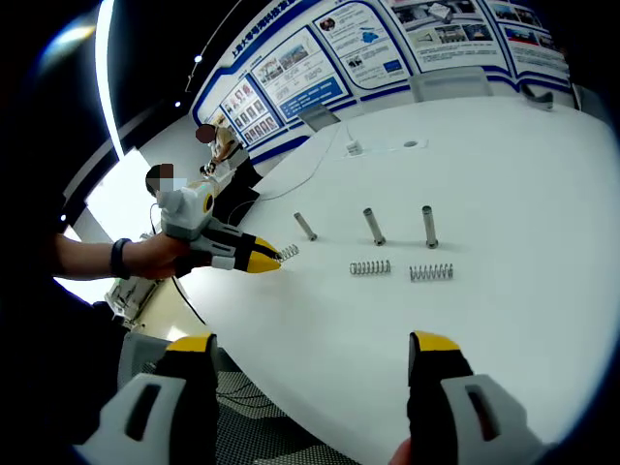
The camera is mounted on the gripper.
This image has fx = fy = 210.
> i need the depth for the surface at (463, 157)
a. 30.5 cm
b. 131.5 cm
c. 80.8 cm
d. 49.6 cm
a. 30.5 cm
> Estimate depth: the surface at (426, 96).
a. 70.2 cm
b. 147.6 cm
a. 70.2 cm
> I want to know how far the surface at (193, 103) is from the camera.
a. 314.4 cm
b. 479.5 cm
a. 314.4 cm
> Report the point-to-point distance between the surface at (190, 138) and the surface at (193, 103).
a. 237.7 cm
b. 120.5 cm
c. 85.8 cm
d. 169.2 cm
c. 85.8 cm
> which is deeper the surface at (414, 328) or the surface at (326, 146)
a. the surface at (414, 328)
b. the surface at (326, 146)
b. the surface at (326, 146)
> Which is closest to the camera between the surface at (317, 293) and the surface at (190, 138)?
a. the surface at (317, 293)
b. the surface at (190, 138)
a. the surface at (317, 293)
